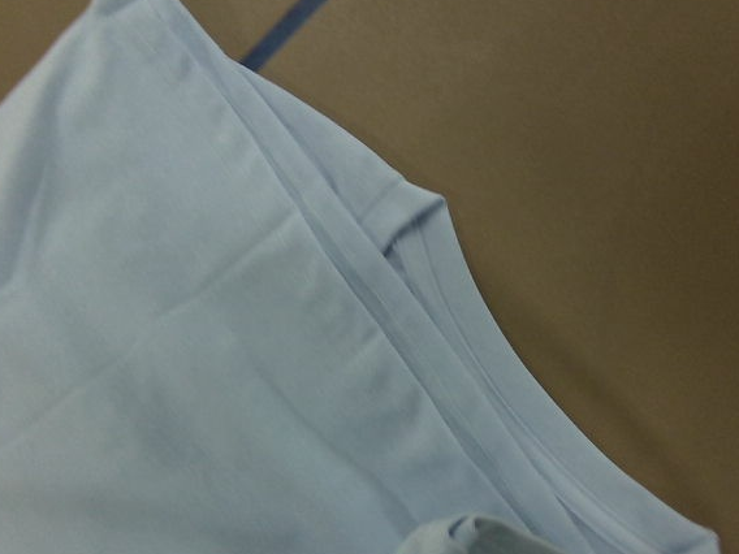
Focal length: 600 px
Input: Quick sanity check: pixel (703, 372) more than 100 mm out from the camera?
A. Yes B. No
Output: A.
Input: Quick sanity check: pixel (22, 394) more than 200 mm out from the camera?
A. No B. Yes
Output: B.
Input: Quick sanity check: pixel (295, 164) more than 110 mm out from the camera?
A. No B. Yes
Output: B.
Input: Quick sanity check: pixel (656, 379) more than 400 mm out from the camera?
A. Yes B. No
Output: B.
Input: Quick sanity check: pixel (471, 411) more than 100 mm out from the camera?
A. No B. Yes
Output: B.
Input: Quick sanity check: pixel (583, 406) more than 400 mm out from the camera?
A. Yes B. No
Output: B.
